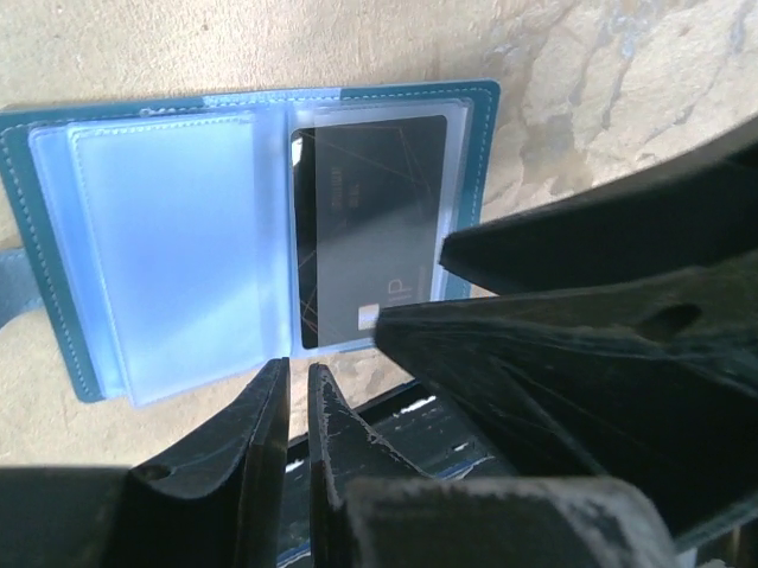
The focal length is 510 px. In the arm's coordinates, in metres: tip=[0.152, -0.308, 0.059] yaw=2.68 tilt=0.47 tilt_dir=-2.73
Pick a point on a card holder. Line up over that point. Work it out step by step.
Card holder: at (165, 215)
Going straight down, the gripper lands at: (264, 299)
Gap right in the image ≈ -0.030 m
Gap up in the image ≈ 0.036 m
Image right, in the arm's axes = (cos(yaw), sin(yaw)) = (cos(2.68), sin(2.68)) = (-0.895, 0.445)
Image up, in the arm's axes = (-sin(yaw), cos(yaw)) = (-0.445, -0.895)
Move = gap right × image right + gap up × image up = -0.030 × (-0.895, 0.445) + 0.036 × (-0.445, -0.895) = (0.011, -0.046) m
Target = tip + move = (0.152, -0.308) + (0.011, -0.046) = (0.163, -0.354) m
Length of the move = √(0.011² + (-0.046)²) = 0.047 m
Lined up before the move (within 0.02 m)? 0.047 ≥ 0.02, so no
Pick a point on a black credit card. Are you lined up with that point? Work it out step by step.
Black credit card: at (368, 165)
Going straight down, the gripper lands at: (264, 299)
Gap right in the image ≈ 0.036 m
Gap up in the image ≈ 0.048 m
Image right, in the arm's axes = (cos(yaw), sin(yaw)) = (cos(2.68), sin(2.68)) = (-0.895, 0.445)
Image up, in the arm's axes = (-sin(yaw), cos(yaw)) = (-0.445, -0.895)
Move = gap right × image right + gap up × image up = 0.036 × (-0.895, 0.445) + 0.048 × (-0.445, -0.895) = (-0.054, -0.027) m
Target = tip + move = (0.152, -0.308) + (-0.054, -0.027) = (0.098, -0.335) m
Length of the move = √((-0.054)² + (-0.027)²) = 0.060 m
Lined up (within 0.02 m)? 0.060 ≥ 0.02, so no
